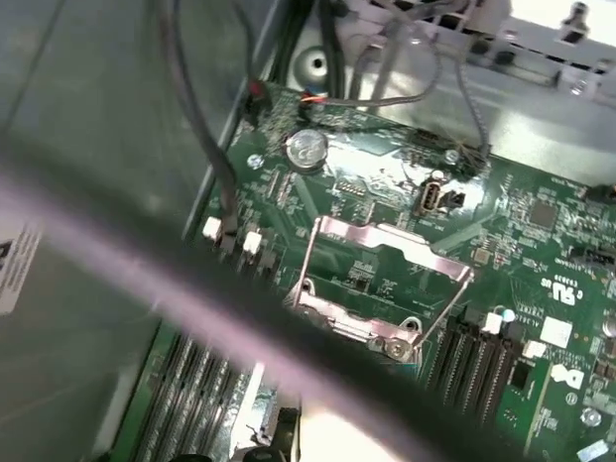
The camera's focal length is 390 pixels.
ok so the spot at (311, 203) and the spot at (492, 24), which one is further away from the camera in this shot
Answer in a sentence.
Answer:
Of the two, the spot at (311, 203) and the spot at (492, 24), the farther is the spot at (311, 203).
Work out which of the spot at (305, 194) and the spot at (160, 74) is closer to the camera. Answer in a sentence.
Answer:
Depth-wise, of the spot at (305, 194) and the spot at (160, 74), the nearer is the spot at (160, 74).
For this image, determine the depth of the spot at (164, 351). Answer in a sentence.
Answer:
Looking through the camera, the spot at (164, 351) is about 19.5 centimeters away.
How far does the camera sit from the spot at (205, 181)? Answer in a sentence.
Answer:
The z-distance from the camera to the spot at (205, 181) is 19.8 centimeters.
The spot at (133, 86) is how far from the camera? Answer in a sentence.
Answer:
From the lens, the spot at (133, 86) is about 12.0 centimeters away.
